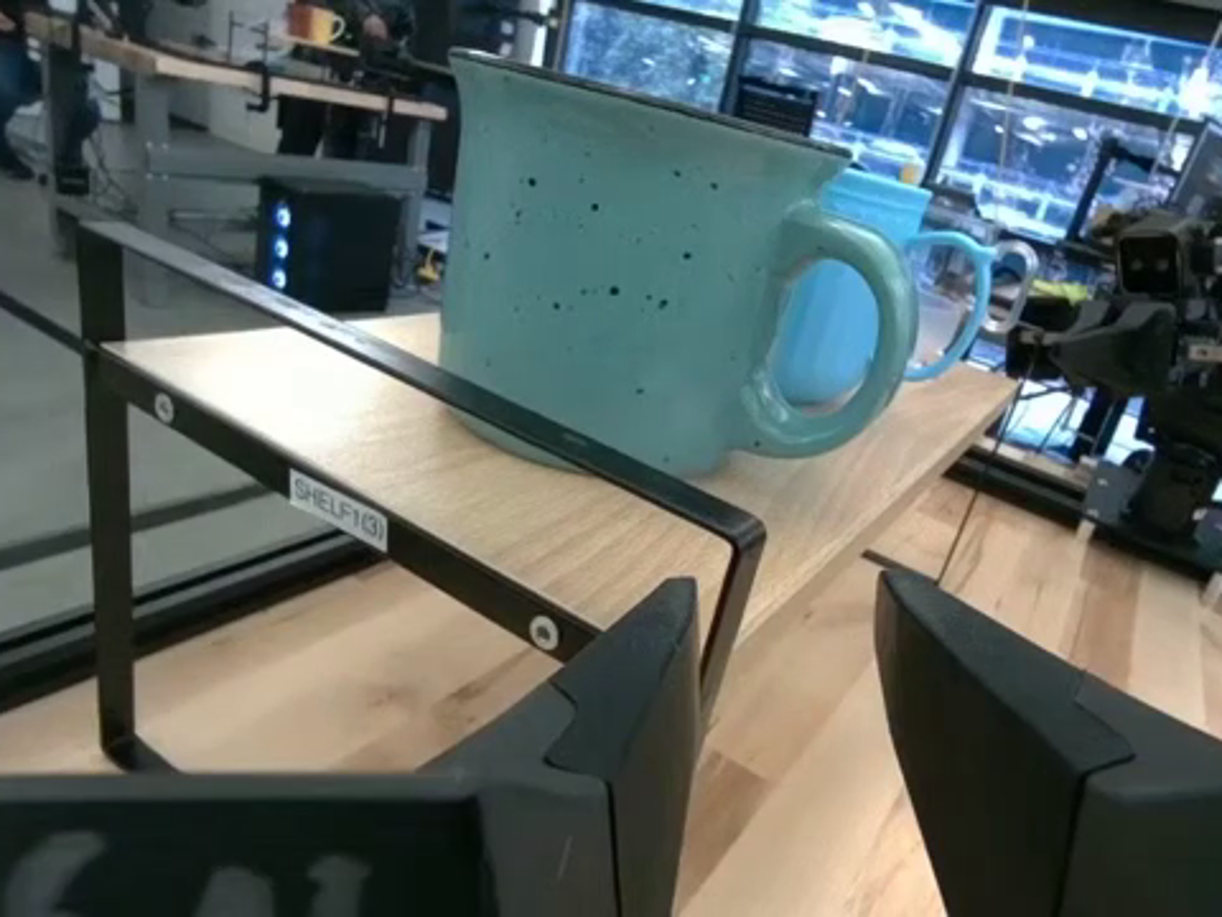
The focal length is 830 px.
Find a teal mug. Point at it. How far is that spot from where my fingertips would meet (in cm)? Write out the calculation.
Where the fingertips would meet: pixel (784, 612), depth ≈ 11.0 cm
Teal mug: pixel (625, 255), depth ≈ 19.8 cm
Forward = object depth - fingertip depth = 19.8 - 11.0 = 8.8 cm
Right of the fingertips ≈ -3.0 cm
Down from the fingertips ≈ -7.0 cm
Distance = √(forward² + right² + down²) = √(8.8² + (-3.0)² + (-7.0)²) = 11.6 cm
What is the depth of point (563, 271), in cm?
20.1
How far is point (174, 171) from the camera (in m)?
2.902
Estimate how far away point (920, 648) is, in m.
0.089
